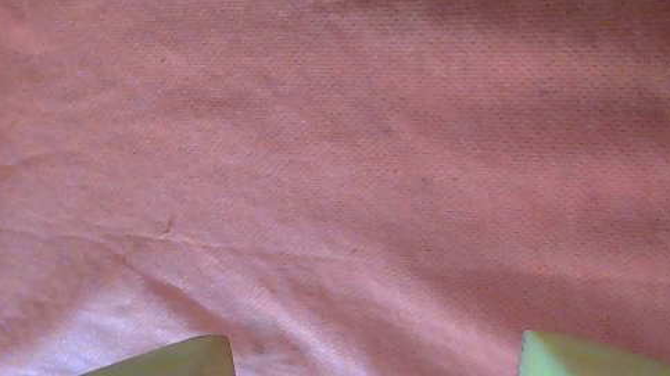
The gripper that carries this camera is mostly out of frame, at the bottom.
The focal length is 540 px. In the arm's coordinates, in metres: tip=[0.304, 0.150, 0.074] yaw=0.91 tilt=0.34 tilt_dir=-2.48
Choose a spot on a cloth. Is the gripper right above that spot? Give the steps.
Cloth: at (368, 101)
Where the gripper would land: (446, 209)
Error right in the picture ~ -0.022 m
Error up in the picture ~ 0.028 m
Picture right, in the arm's axes = (cos(yaw), sin(yaw)) = (cos(0.91), sin(0.91)) = (0.614, 0.790)
Picture up, in the arm's axes = (-sin(yaw), cos(yaw)) = (-0.790, 0.614)
Move = error right * picture right + error up * picture up = -0.022 * (0.614, 0.790) + 0.028 * (-0.790, 0.614) = (-0.036, 0.000) m
Target = tip + move = (0.304, 0.150) + (-0.036, 0.000) = (0.268, 0.150) m
Distance to move = sqrt((-0.036)**2 + 0.000**2) = 0.036 m
Lined up (within 0.02 m)? 0.036 >= 0.02, so no
